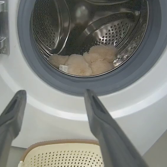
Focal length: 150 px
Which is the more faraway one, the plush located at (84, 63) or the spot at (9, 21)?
The plush located at (84, 63)

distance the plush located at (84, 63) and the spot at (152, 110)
25.7 cm

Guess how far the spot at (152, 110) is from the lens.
43.3 cm

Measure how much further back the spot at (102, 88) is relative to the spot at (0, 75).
6.3 cm

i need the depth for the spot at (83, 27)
67.9 cm

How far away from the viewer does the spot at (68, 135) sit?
48.5 cm

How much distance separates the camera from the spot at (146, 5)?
34.7 cm

